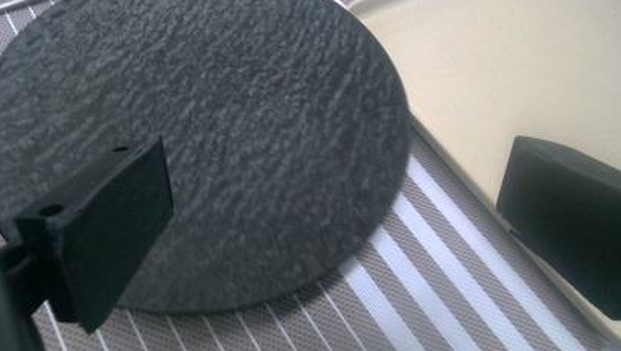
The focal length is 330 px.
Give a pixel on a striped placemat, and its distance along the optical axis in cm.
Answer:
(416,298), 16.0 cm

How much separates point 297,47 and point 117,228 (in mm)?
166

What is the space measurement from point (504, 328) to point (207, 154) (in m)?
0.171

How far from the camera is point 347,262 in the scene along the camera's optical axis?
0.164 m

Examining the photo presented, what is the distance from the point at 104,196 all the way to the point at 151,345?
10.6 centimetres

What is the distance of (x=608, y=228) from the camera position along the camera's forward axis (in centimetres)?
6.3

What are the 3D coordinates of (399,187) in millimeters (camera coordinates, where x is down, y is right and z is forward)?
(6, 44, 162)

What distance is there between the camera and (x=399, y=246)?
0.560 feet

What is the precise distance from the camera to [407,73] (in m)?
0.222

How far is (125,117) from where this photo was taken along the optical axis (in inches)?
6.64

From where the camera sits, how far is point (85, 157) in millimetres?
153

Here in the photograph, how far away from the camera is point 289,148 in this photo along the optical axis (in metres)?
0.174

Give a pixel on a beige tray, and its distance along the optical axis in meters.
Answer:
[484, 79], 0.228 meters

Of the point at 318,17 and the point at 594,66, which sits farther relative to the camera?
the point at 594,66

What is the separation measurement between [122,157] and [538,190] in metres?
0.094

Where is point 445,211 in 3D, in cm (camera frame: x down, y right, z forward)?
(2.0, 7.5, 18.3)

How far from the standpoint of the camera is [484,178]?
0.632 feet

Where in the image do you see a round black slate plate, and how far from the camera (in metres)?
(212, 139), 0.172 metres

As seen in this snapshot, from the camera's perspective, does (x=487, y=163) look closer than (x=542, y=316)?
No

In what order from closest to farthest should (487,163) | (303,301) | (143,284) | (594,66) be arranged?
(143,284) < (303,301) < (487,163) < (594,66)
